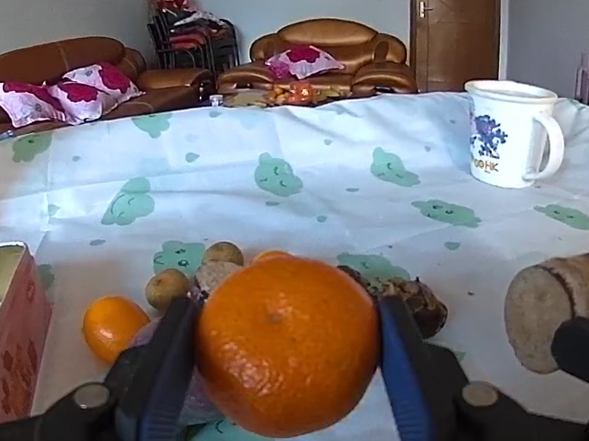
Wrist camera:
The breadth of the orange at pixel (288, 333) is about 4.3 centimetres.
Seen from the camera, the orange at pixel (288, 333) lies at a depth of 9.8 centimetres.
